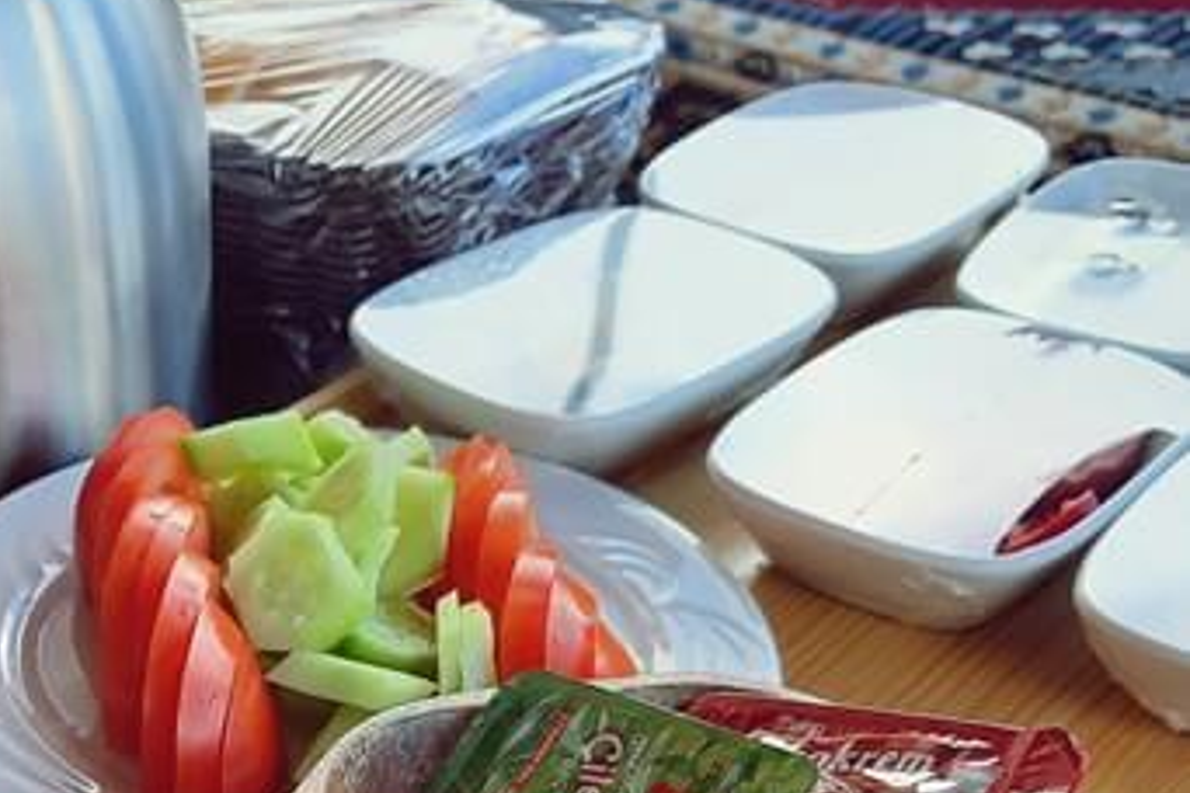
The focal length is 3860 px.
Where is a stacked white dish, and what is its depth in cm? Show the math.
Location: (593, 332)
Endpoints: (363, 356), (833, 304)
Size in pixels = √((833 − 363)² + (356 − 304)²) = 473 px
Physical size ≈ 10.1 cm
Distance from the camera = focal length × physical size / size in pixels = 3860 × 10.1 / 473 = 82.4 cm
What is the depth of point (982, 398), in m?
0.812
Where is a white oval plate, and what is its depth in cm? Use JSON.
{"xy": [40, 679], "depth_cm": 71.5}
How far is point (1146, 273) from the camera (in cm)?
87.2
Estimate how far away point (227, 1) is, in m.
0.905
